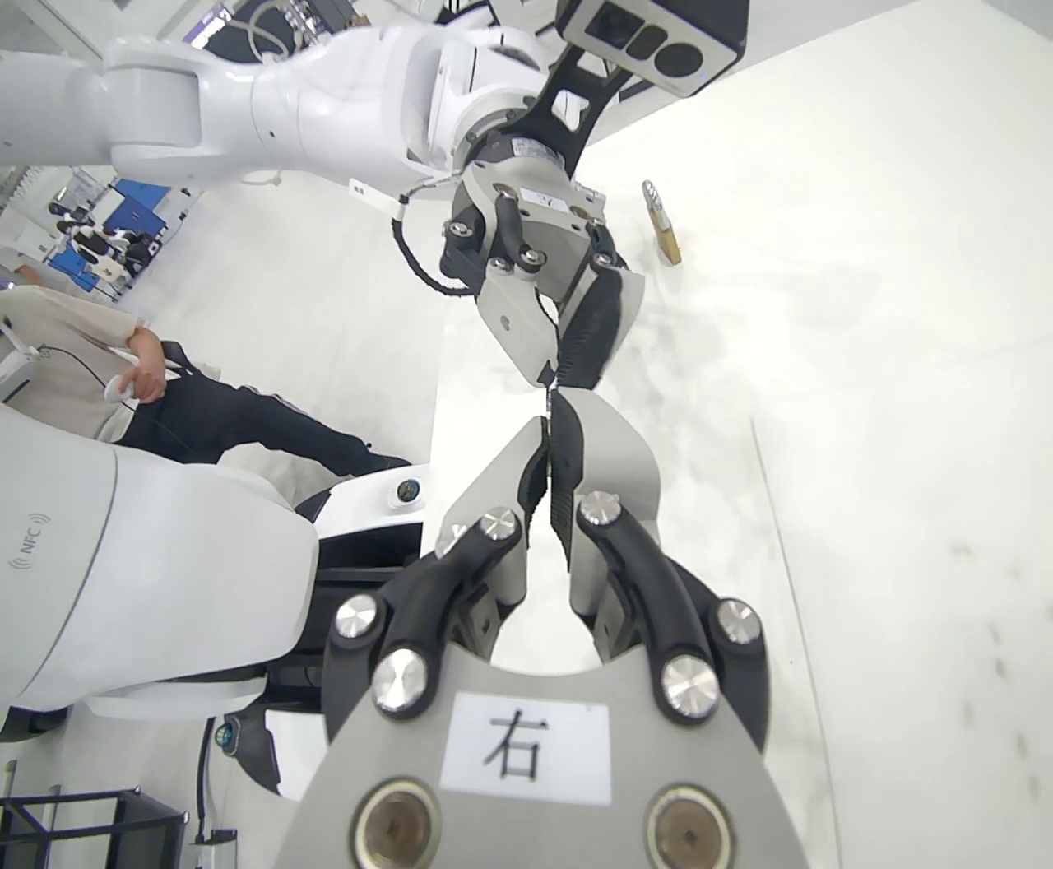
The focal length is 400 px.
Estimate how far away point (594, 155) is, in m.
0.45
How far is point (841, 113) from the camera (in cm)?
30.1
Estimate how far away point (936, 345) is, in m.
0.20
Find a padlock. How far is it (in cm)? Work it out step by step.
Position in the image: (663, 238)
Edge pixels: (646, 180), (675, 265)
Size in the image = sqrt((675 - 646)^2 + (265 - 180)^2) = 90 px
Real size: about 7.1 cm
Depth = focal length * real size / size in the image = 400 * 7.1 / 90 = 31.6 cm
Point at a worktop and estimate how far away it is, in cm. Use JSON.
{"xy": [864, 289], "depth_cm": 23.7}
